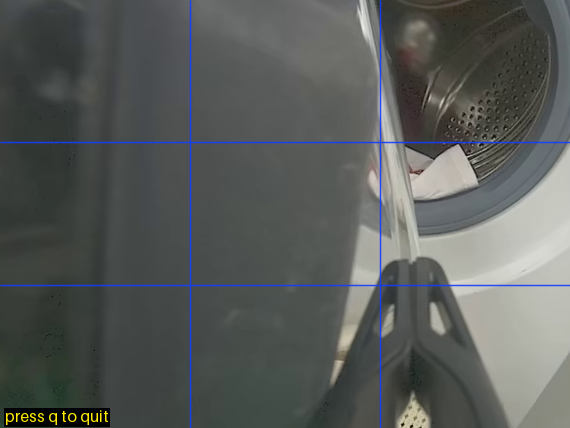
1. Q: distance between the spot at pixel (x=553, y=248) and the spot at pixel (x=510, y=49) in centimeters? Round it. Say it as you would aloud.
Forty centimetres.
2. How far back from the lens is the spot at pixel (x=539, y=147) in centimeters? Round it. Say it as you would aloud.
Forty-four centimetres.
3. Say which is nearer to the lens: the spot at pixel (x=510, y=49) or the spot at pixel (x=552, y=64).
The spot at pixel (x=552, y=64).
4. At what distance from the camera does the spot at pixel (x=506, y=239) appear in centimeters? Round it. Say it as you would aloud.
Fifty centimetres.
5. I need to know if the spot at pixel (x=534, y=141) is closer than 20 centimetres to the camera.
No.
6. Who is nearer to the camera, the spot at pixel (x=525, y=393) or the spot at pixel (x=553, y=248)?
The spot at pixel (x=553, y=248).
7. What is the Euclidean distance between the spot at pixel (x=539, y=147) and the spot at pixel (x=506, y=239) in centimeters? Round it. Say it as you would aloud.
Eleven centimetres.
